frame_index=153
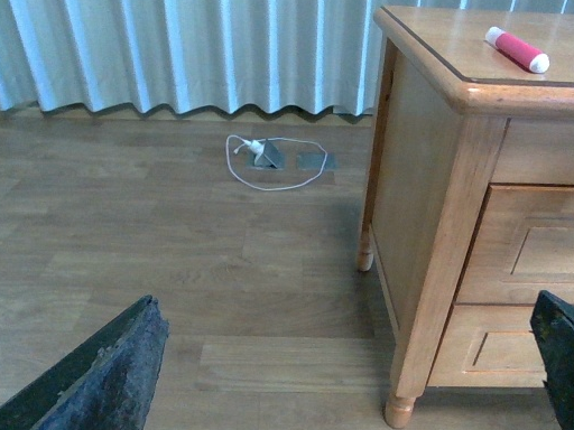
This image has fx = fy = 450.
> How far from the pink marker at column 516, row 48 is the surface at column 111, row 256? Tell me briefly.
Around 0.842 m.
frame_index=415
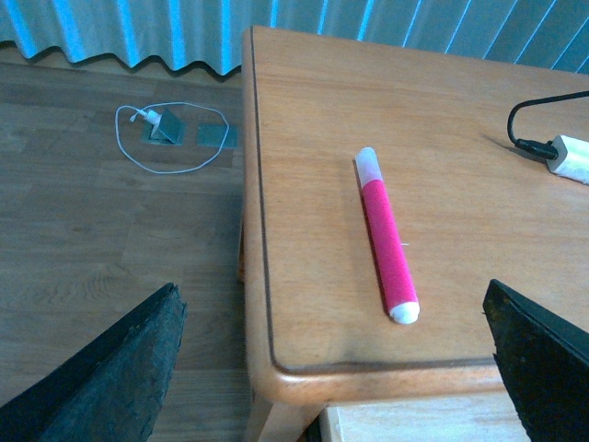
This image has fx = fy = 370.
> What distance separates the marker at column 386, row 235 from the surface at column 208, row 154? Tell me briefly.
Roughly 0.879 m.
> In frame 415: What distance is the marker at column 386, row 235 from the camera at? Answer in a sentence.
Its depth is about 0.209 m.
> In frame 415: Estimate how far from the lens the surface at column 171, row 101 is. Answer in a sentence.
It's roughly 1.142 m from the lens.
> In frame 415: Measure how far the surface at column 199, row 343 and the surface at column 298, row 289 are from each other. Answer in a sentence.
They're about 0.550 m apart.
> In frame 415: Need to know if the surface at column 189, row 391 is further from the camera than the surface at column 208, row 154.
No
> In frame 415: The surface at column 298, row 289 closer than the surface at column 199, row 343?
Yes
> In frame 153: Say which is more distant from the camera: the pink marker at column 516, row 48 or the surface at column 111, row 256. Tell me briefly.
The surface at column 111, row 256, by depth.
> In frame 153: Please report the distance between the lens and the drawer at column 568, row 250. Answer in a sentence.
The camera is 0.438 m from the drawer at column 568, row 250.
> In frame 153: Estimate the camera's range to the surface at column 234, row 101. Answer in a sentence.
I'd say 1.556 m.
